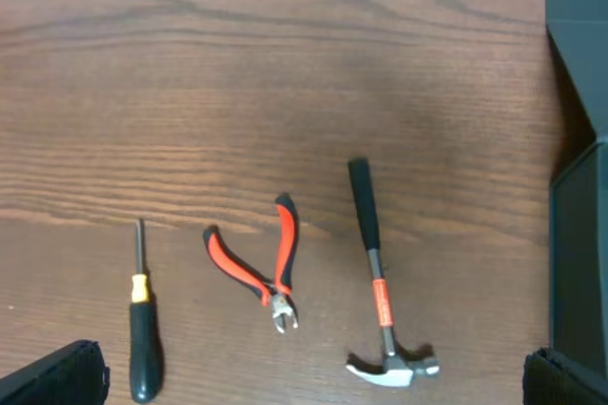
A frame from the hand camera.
### Which side edge of the image is the screwdriver at <146, 348> close to, right or left?
1) right 2) left
2)

### Suppose the image is mirrored across its vertical midline. Is the screwdriver at <146, 348> then right or left of centre?
1) left 2) right
2)

### In top-left-origin pixel coordinates, would checking whether the y of the hammer at <392, 374> exceeds the y of the pliers at <274, 290> return true?
1) yes 2) no
1)

### Numbering them 1 and 2 from the left in this photo, which gets number 1, the hammer at <392, 374> or the pliers at <274, 290>?
1) the pliers 2) the hammer
1)

### Which side of the hammer at <392, 374> is the pliers at <274, 290> not on, left or right?
1) right 2) left
1)

